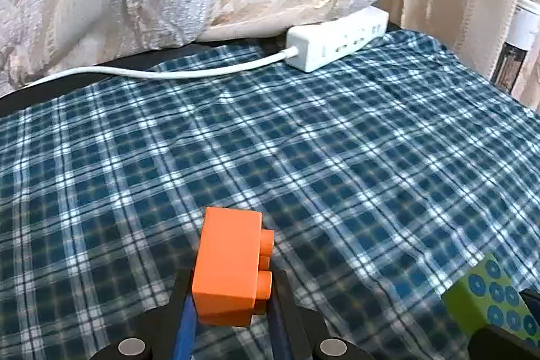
How long is the orange toy brick in actual size in cm?
About 3.8 cm.

Find the distance between the orange toy brick and the camera. In cm, please.
About 10.2 cm.

whats closer to the camera the white power strip at column 322, row 44 or the plaid cloth
The plaid cloth.

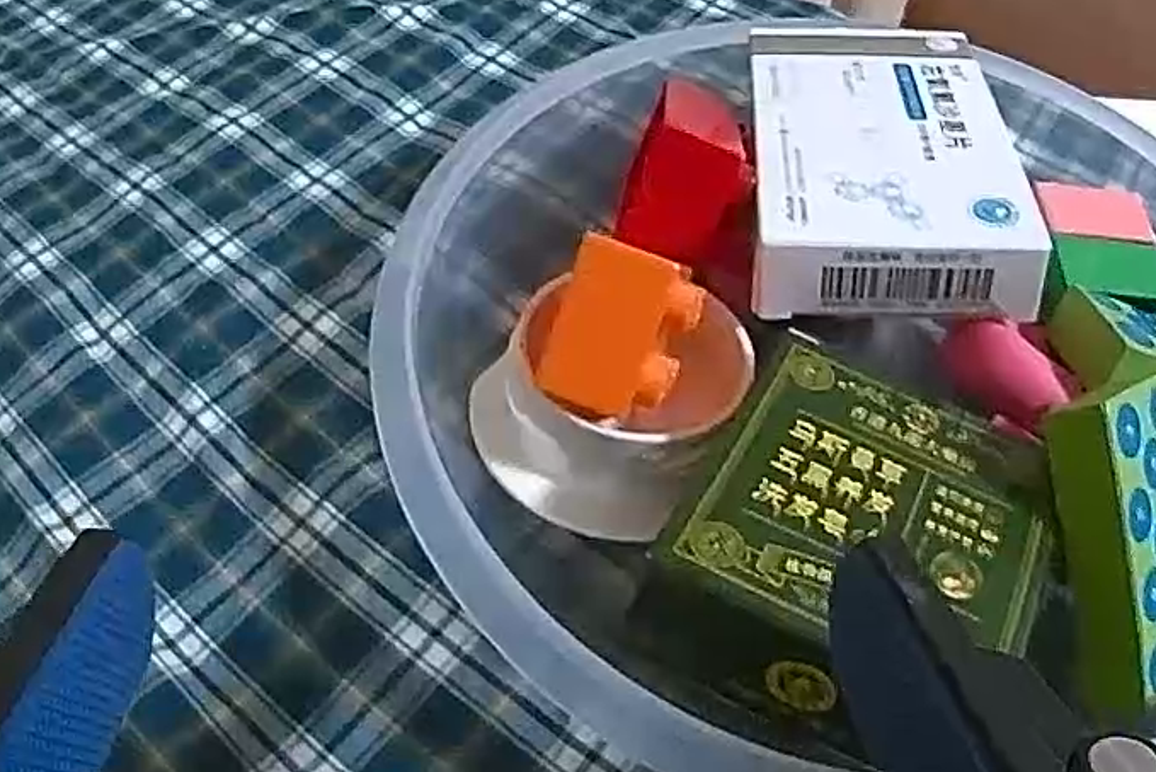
Find the distance between the orange toy brick at column 618, row 316 and the camera. In cm, please.
About 20.2 cm.

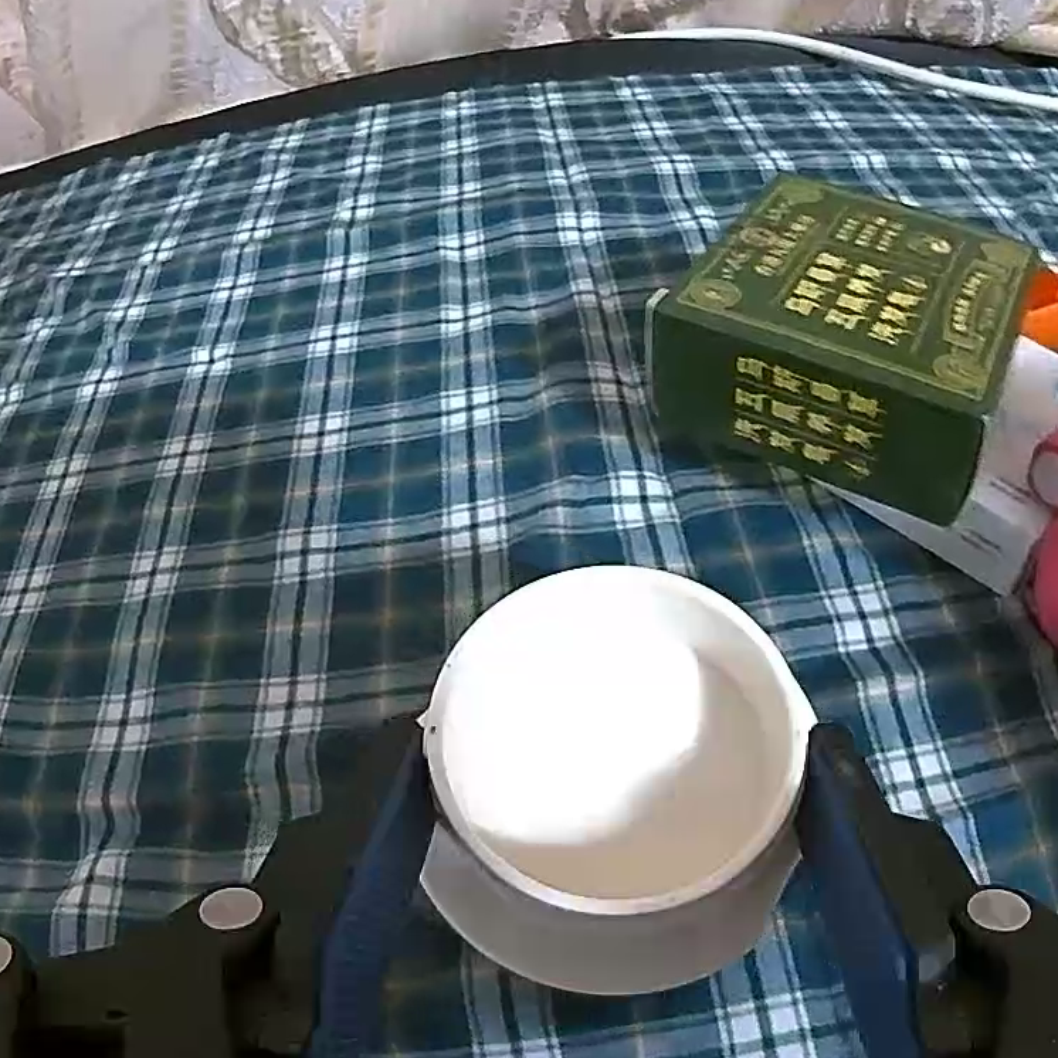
Find the distance between the white round cup and the camera. In cm, please.
About 11.4 cm.

